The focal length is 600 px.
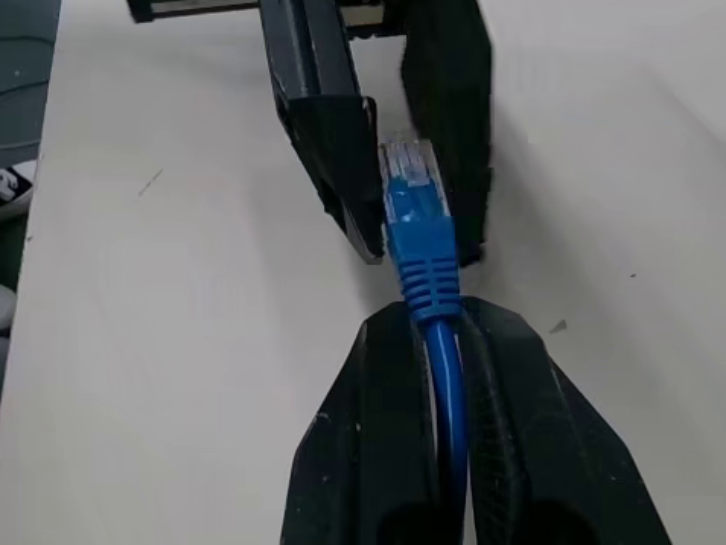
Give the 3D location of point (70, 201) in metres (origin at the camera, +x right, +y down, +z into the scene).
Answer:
(-0.104, -0.025, 0.215)

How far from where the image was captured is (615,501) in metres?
0.060

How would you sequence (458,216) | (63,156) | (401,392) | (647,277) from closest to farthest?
(401,392) < (458,216) < (647,277) < (63,156)

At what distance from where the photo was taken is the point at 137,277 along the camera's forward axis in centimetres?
19.4

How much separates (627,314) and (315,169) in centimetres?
11.3

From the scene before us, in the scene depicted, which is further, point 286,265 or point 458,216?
point 286,265

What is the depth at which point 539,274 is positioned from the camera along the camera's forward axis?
0.190 meters

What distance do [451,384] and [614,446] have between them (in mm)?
22

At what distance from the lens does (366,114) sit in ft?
0.380

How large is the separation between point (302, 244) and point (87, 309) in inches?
2.75

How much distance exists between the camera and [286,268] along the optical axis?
19.3 centimetres

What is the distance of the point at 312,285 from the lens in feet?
0.619

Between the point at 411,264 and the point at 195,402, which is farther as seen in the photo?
the point at 195,402

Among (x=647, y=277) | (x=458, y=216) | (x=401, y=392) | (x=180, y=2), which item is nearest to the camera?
(x=401, y=392)

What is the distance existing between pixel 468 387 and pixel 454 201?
4.9 centimetres

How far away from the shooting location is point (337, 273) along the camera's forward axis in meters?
0.191

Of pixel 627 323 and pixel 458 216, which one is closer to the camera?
pixel 458 216

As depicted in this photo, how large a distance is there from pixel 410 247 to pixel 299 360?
87mm

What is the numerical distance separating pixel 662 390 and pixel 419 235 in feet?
0.355

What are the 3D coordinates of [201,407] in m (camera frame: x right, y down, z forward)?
(-0.045, 0.037, 0.168)

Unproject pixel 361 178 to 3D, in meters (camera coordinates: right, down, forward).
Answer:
(0.000, -0.018, 0.114)

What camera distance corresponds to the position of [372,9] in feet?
0.473

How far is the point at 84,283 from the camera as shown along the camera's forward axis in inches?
7.65
